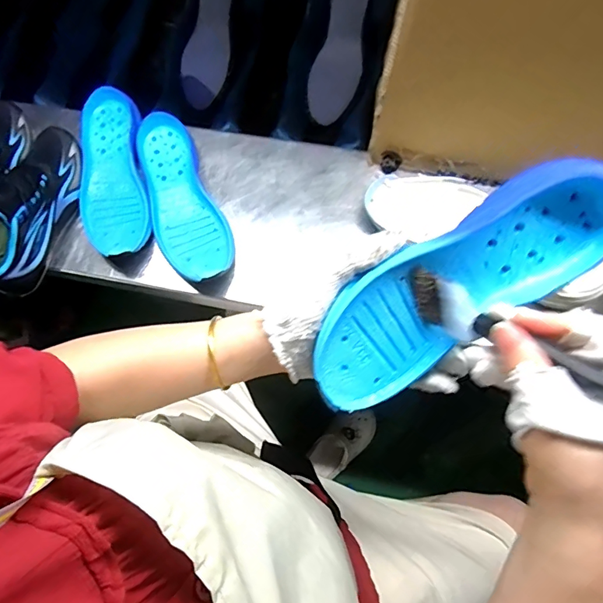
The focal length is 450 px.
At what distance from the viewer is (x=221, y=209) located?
24.01 inches

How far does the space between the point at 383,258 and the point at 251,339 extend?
11.3cm

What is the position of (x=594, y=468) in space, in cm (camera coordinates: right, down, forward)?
(15.4, 9.0, 24.8)

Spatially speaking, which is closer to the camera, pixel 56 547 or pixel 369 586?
pixel 56 547

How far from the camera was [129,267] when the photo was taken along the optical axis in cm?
57.7

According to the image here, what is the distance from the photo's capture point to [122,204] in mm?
594

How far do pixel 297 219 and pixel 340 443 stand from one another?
0.718 metres

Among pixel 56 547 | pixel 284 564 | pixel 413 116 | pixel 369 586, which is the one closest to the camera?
pixel 56 547

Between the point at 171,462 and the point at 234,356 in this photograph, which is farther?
the point at 234,356

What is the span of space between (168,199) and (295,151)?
0.604 ft

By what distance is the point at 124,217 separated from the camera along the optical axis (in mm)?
587

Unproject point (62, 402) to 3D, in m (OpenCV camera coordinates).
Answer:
(-0.170, 0.072, 0.302)

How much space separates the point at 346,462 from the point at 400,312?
892 mm

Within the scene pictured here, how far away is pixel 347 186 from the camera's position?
62.8cm

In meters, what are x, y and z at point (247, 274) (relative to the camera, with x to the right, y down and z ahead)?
(-0.072, -0.033, 0.592)

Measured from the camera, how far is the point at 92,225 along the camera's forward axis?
0.577m

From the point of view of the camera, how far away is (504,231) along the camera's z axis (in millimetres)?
328

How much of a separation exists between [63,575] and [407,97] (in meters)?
0.537

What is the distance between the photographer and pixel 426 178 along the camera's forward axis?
1.997 feet

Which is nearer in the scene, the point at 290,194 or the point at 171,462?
the point at 171,462

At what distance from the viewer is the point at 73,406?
0.310 meters

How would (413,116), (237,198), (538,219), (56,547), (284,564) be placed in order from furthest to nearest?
1. (237,198)
2. (413,116)
3. (538,219)
4. (284,564)
5. (56,547)

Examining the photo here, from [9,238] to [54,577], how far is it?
1.485ft
